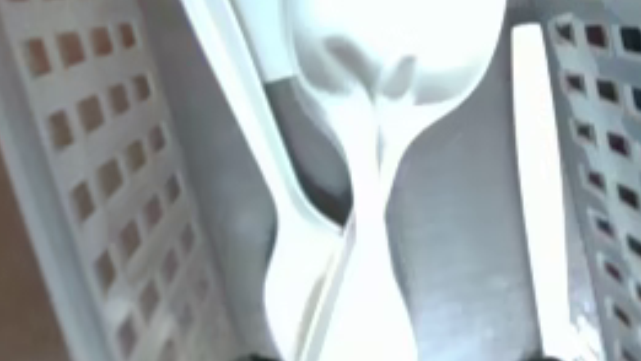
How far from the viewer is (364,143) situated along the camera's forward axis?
0.20 meters

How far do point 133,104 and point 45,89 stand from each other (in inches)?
1.95

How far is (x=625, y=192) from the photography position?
0.616 ft

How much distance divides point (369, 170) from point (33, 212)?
0.09 m

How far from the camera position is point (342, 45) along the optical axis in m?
0.20

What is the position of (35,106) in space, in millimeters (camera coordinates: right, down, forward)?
(-48, -13, 138)

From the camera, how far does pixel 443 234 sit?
22.9cm

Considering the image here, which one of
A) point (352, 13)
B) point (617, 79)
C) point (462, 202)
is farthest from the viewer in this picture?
point (462, 202)

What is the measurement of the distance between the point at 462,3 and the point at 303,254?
0.08 metres

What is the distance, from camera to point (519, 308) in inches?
9.21

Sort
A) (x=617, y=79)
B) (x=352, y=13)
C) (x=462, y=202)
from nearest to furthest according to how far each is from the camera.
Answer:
(x=617, y=79)
(x=352, y=13)
(x=462, y=202)

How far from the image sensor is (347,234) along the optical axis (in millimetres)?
221

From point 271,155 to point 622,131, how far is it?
92 millimetres

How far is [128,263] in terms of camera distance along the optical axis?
0.550ft

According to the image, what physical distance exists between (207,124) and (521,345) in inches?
4.41

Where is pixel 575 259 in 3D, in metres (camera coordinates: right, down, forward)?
(0.074, 0.023, 0.229)

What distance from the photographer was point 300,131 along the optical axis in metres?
0.22

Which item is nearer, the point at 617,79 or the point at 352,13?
the point at 617,79

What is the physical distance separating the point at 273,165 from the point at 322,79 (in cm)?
3.1

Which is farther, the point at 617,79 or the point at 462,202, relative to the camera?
the point at 462,202

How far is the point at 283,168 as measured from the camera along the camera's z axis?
0.22 meters

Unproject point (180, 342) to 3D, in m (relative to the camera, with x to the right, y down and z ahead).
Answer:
(-0.032, 0.037, 0.191)
